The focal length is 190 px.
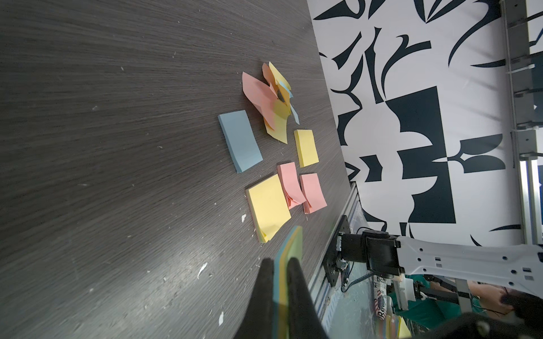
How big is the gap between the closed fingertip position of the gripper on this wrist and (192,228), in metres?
0.136

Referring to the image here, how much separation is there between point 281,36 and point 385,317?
946mm

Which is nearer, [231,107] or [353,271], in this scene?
[231,107]

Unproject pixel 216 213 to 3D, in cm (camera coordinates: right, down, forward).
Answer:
(-7.1, 5.7, 22.6)

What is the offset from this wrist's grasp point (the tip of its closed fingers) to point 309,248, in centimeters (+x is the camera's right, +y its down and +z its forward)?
(6.8, 11.5, 29.7)

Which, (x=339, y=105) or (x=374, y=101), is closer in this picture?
(x=374, y=101)

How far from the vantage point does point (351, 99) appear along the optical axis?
0.694 metres

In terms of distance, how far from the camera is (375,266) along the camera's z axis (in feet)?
1.380

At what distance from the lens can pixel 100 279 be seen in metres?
0.137

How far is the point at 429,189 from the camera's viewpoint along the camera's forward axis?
64.6 cm

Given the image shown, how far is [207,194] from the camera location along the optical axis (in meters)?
0.218

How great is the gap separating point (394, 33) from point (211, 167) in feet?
2.224

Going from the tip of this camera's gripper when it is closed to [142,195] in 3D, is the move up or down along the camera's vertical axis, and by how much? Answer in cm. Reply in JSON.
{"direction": "up", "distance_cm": 2.4}

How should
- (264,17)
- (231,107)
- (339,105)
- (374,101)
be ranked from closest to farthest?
(231,107)
(264,17)
(374,101)
(339,105)

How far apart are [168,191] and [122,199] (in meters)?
0.036

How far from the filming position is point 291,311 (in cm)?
6.4

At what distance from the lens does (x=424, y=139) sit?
2.017ft

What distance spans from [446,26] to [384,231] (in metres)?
0.653

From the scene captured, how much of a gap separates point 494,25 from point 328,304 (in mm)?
754

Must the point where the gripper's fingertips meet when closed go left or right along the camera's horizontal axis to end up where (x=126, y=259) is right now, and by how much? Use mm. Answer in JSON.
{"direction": "left", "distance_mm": 119}

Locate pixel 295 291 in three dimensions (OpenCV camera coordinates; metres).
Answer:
(0.007, 0.045, 0.071)

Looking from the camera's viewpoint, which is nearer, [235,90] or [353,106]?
[235,90]

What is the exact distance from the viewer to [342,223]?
54.3cm

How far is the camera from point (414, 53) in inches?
22.48

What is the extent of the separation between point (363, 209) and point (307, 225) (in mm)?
485

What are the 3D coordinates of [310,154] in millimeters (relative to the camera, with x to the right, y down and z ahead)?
(79, -20, 440)

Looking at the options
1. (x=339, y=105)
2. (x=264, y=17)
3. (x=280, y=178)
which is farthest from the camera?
(x=339, y=105)
